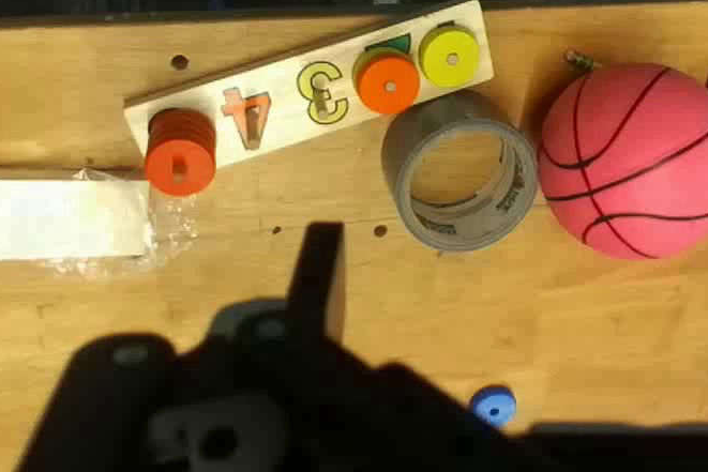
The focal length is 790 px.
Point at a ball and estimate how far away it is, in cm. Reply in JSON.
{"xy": [641, 137], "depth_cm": 43.7}
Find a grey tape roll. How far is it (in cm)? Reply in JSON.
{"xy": [464, 226], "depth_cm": 52.3}
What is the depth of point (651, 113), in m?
0.439
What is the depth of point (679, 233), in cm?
45.1
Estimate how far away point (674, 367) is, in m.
0.657
